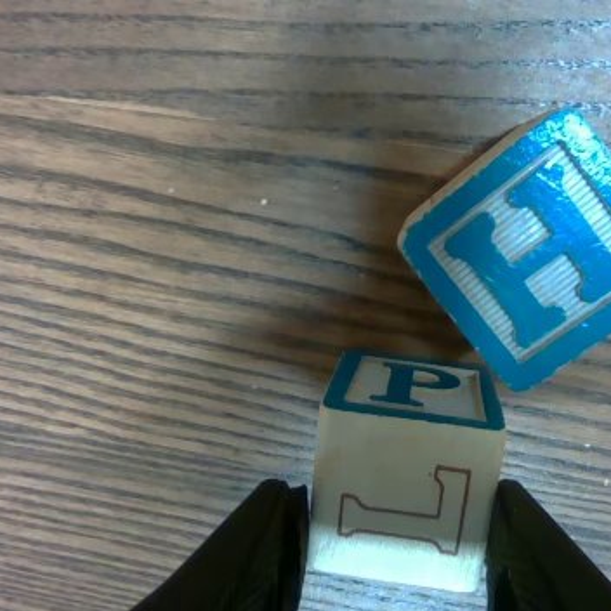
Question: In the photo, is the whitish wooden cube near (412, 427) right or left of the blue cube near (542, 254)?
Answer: left

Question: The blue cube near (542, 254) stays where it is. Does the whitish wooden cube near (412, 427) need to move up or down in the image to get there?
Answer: up

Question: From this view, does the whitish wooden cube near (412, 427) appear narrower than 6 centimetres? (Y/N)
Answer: Y

